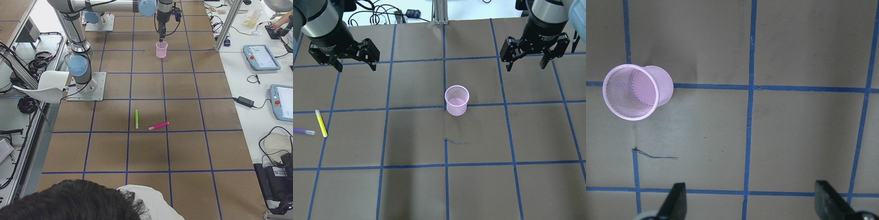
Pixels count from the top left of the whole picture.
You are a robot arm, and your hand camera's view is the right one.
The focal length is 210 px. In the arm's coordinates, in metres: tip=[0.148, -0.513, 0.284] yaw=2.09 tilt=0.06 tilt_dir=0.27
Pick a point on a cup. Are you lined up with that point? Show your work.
Cup: at (636, 91)
Where the gripper would land: (741, 116)
Error right in the image ~ -0.213 m
Error up in the image ~ 0.056 m
Image right, in the arm's axes = (cos(yaw), sin(yaw)) = (cos(2.09), sin(2.09)) = (-0.496, 0.868)
Image up, in the arm's axes = (-sin(yaw), cos(yaw)) = (-0.868, -0.496)
Move = error right * image right + error up * image up = -0.213 * (-0.496, 0.868) + 0.056 * (-0.868, -0.496) = (0.057, -0.213) m
New position = tip + move = (0.148, -0.513) + (0.057, -0.213) = (0.205, -0.726) m
Length of the move = sqrt(0.057**2 + (-0.213)**2) = 0.220 m
Lined up (within 0.02 m)? 0.220 >= 0.02, so no
